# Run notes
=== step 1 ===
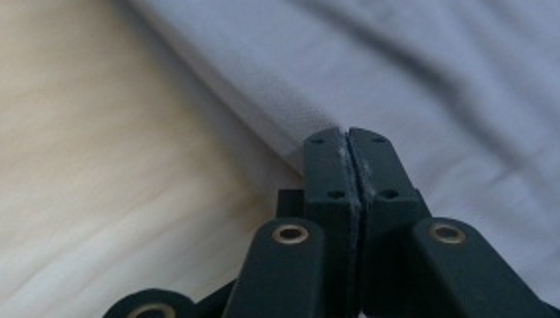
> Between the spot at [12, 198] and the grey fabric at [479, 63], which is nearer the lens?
the spot at [12, 198]
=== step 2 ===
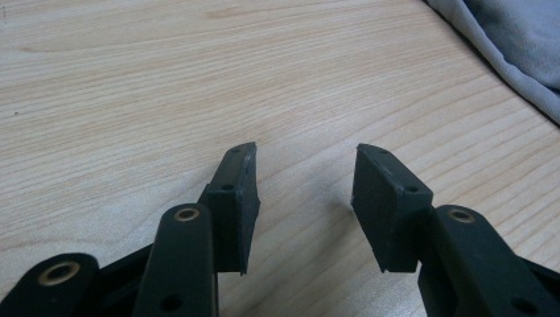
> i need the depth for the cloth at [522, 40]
0.156 m
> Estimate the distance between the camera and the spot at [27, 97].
0.125 m
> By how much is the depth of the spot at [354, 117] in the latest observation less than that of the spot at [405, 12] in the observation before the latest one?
0.094 m
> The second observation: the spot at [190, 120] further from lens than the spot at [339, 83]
no
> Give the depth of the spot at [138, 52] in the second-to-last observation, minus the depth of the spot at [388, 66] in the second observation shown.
0.041 m
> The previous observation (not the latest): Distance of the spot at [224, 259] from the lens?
0.151 m
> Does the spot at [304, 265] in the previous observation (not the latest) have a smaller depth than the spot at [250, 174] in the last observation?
yes
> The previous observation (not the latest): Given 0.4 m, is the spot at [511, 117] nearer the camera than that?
yes
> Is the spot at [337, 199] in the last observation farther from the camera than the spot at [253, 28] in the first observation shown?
no
